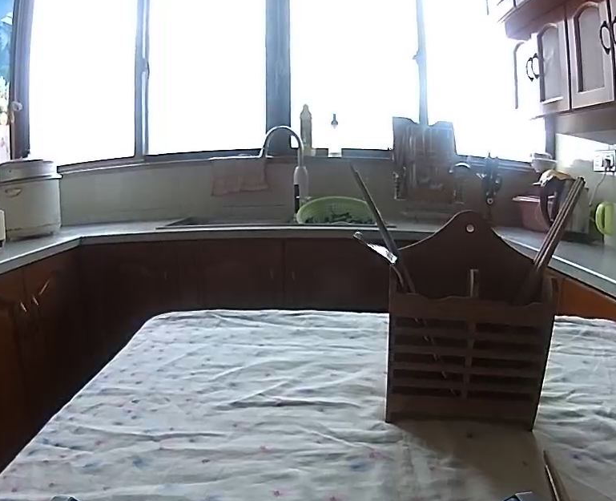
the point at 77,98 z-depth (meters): 2.27
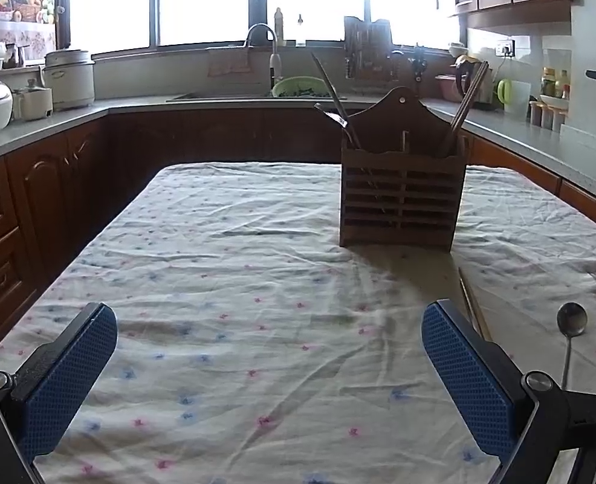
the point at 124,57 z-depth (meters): 1.85
